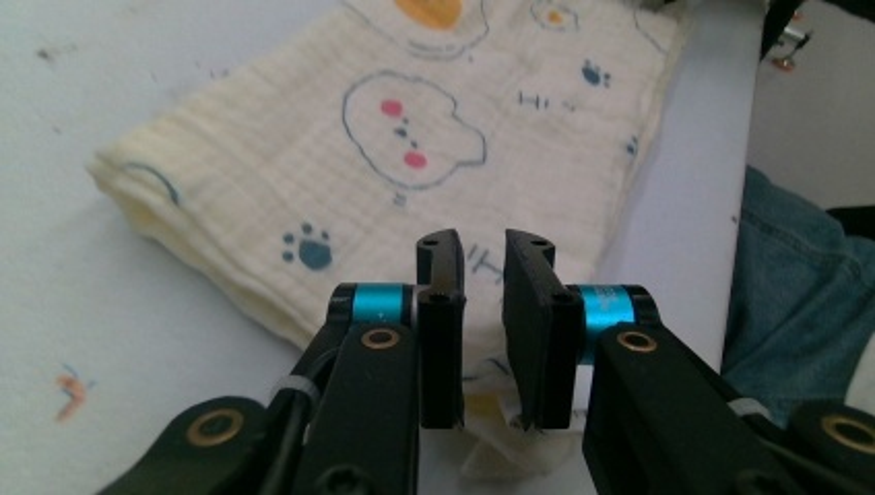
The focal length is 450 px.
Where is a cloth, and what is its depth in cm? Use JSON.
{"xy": [448, 114], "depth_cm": 18.9}
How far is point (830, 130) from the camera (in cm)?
143.0
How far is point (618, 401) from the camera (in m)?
0.062
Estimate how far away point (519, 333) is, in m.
0.091
